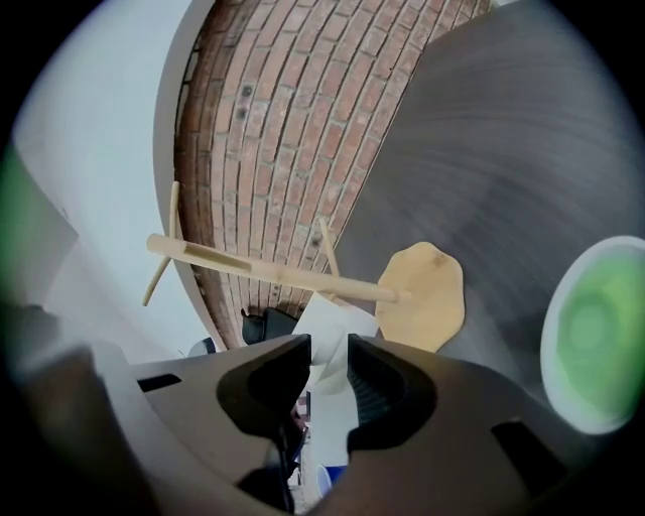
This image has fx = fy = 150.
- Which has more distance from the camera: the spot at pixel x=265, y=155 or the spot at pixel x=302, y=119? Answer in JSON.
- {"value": "spot at pixel x=265, y=155"}
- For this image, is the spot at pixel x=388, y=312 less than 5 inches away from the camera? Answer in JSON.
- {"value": false}
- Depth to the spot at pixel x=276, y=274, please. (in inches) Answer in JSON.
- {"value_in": 5.9}
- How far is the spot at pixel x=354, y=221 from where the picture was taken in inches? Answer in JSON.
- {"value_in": 19.8}
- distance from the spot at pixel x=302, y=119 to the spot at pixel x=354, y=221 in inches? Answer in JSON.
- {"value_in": 14.2}
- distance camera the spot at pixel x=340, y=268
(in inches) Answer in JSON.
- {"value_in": 20.9}
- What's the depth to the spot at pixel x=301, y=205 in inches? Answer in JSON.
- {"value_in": 20.7}
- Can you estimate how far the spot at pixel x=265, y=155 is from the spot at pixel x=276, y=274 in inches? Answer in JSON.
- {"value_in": 18.1}
